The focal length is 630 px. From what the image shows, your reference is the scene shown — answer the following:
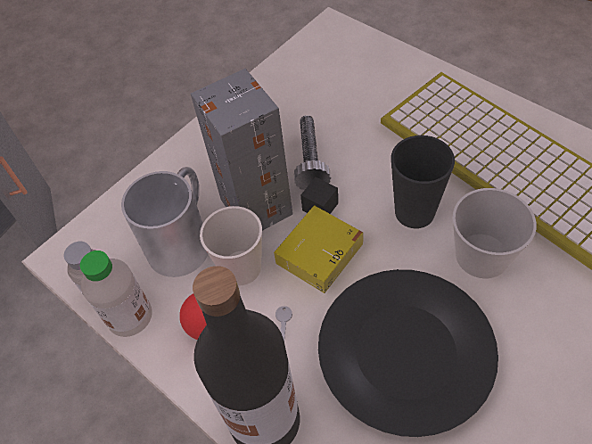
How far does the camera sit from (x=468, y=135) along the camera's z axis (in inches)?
33.55

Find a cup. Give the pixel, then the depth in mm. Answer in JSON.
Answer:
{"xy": [491, 231], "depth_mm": 770}

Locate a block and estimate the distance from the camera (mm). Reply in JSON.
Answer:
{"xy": [319, 196], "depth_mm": 791}

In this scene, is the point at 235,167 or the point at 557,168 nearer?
the point at 235,167

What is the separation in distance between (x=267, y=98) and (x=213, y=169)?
15.1 cm

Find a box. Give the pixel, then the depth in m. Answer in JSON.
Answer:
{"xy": [245, 146], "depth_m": 0.673}

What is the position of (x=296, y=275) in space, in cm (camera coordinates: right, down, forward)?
(0.0, 6.5, 76.4)

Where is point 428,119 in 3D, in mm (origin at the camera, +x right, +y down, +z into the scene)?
(184, -144, 874)

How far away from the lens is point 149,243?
719mm

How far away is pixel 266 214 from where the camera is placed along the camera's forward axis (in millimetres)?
786

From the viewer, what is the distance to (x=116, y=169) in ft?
6.158

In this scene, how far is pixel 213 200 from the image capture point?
33.17 inches

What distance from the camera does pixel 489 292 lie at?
2.417ft

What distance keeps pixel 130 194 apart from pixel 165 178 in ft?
0.146

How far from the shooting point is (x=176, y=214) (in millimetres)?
803

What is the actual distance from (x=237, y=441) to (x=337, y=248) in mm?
249

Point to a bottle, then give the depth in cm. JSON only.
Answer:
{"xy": [244, 366], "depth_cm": 48.2}

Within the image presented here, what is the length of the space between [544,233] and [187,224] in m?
0.430

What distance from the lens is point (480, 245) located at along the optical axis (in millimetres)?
769
